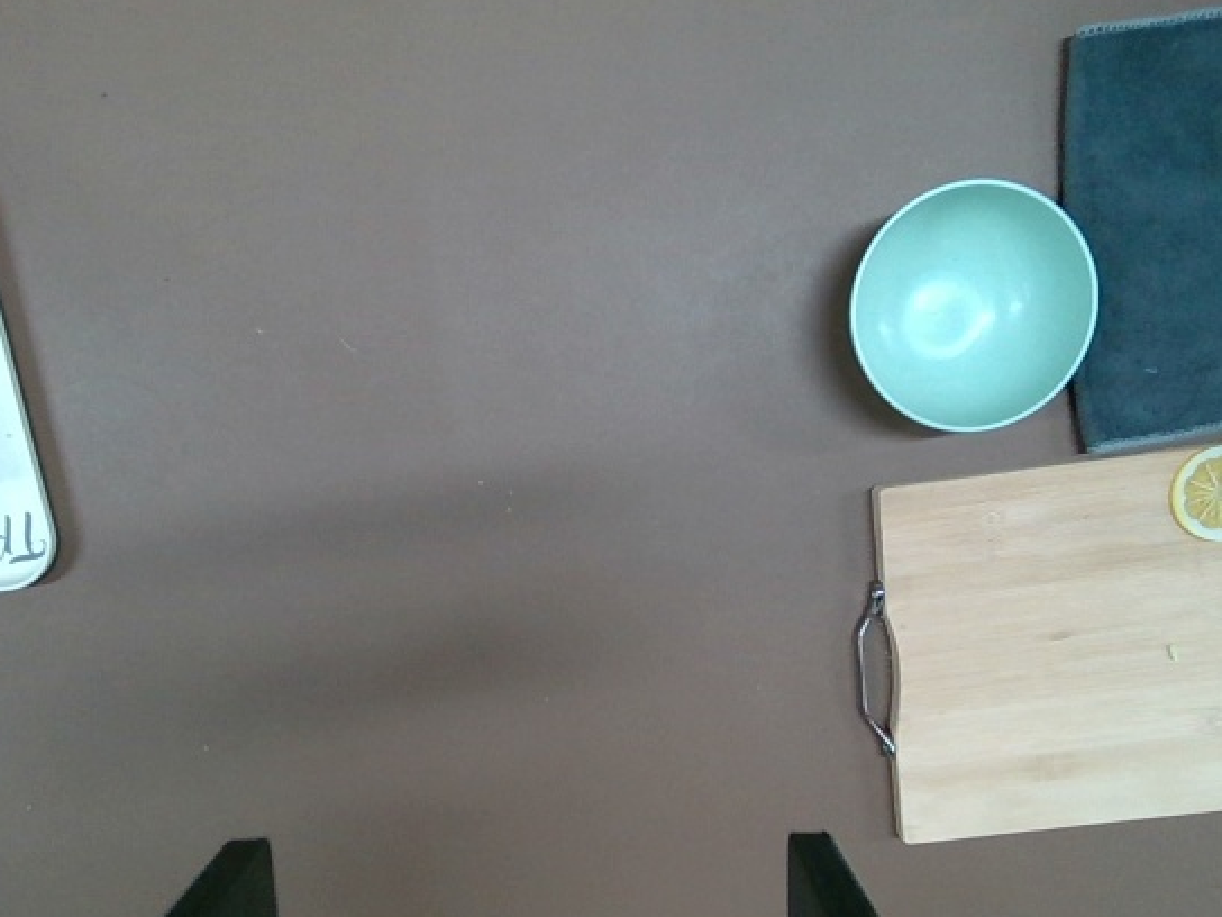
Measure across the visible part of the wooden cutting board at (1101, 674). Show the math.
True span ≈ 23.6 cm
Edge pixels: (1079, 460), (1117, 818)
Span in pixels = √((1117 - 1079)² + (818 - 460)²) = 360 px
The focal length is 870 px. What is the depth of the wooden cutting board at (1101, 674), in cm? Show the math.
Distance = focal length × true span / span in pixels = 870 × 23.6 / 360 = 57.0 cm
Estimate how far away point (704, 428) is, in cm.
53.5
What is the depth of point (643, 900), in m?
0.59
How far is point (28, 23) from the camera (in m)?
0.51
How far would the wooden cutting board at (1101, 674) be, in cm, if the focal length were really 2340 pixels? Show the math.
Distance = focal length × true span / span in pixels = 2340 × 23.6 / 360 = 153.4 cm
